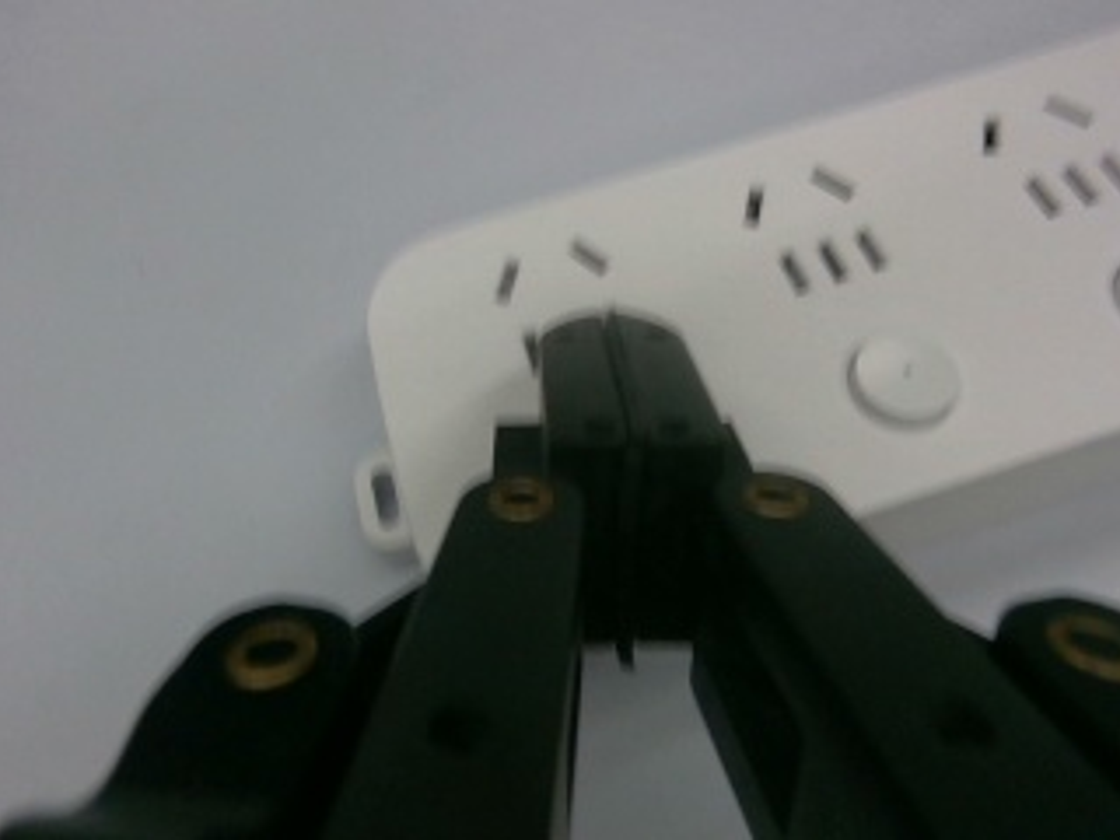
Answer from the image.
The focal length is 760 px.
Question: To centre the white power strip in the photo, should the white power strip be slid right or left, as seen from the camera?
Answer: Left

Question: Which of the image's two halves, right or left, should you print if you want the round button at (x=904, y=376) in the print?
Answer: Right

